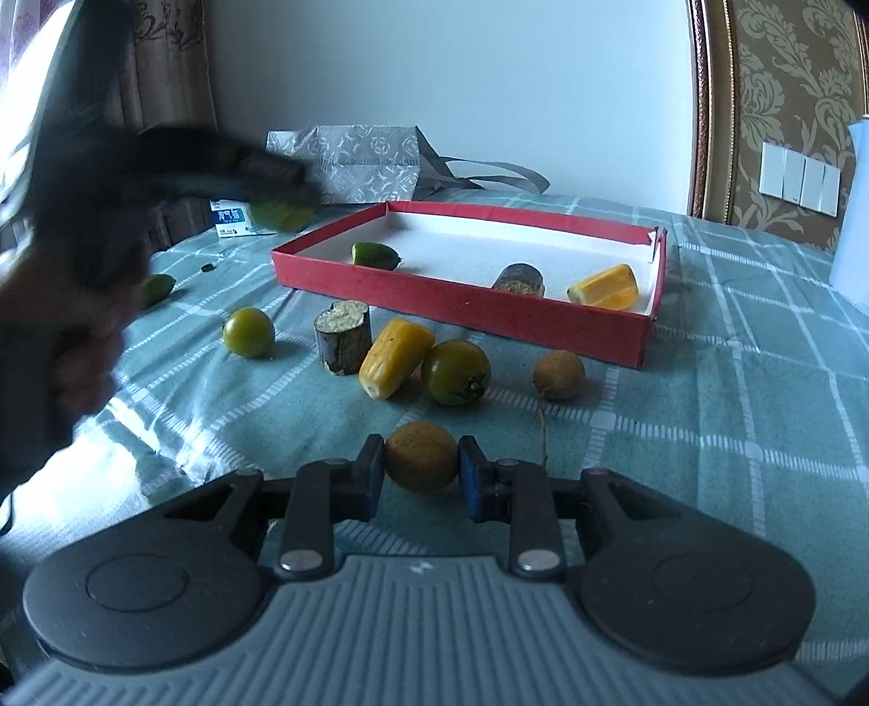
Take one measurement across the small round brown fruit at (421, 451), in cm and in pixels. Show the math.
True size: about 2.5 cm
Edge pixels: (421, 421), (421, 493)
Apparent size = 493 - 421 = 72 px
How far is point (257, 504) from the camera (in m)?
0.080
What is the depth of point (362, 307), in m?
0.243
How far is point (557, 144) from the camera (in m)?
0.681
